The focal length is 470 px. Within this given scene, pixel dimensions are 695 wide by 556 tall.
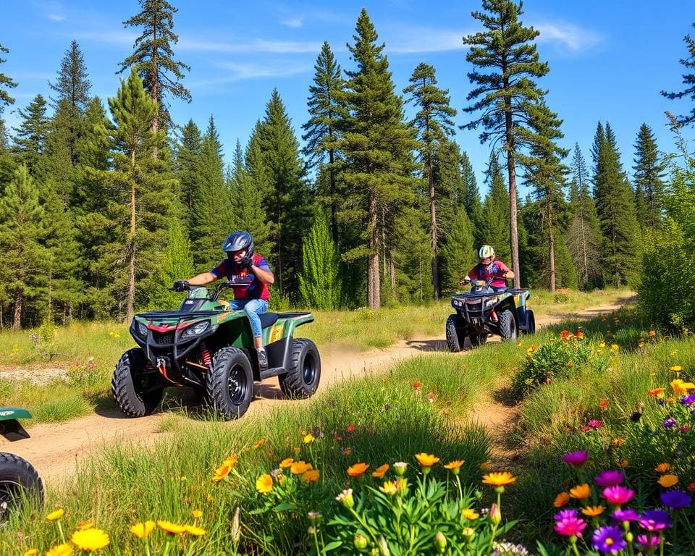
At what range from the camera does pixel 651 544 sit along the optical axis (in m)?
1.23

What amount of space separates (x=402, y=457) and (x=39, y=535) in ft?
6.20

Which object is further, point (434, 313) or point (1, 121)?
point (1, 121)

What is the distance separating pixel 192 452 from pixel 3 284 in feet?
111

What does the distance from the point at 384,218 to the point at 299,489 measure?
29301mm

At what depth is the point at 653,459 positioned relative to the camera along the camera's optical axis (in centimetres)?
262

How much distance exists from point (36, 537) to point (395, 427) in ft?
7.76

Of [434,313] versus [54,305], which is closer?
[434,313]

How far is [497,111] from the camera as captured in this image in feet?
88.5

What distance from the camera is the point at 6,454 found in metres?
2.88

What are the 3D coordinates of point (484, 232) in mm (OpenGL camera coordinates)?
(17363, 5818, -59906)

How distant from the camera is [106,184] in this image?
2508 cm

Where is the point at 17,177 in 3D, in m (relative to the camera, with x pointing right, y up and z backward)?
(-21.99, 6.72, -31.50)

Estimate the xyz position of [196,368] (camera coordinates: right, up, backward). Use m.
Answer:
(-1.74, -1.05, -5.45)

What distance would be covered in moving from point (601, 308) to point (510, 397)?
65.9 ft

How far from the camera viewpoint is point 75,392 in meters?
6.86

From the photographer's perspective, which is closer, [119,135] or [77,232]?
[119,135]

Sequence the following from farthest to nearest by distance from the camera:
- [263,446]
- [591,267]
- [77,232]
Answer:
[591,267] > [77,232] > [263,446]

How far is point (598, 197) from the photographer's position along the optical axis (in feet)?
192

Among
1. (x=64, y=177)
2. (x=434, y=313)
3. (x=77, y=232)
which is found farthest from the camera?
(x=64, y=177)

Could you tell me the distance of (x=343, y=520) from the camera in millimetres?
1638

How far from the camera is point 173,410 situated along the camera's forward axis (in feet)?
19.5

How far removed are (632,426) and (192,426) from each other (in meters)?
3.20
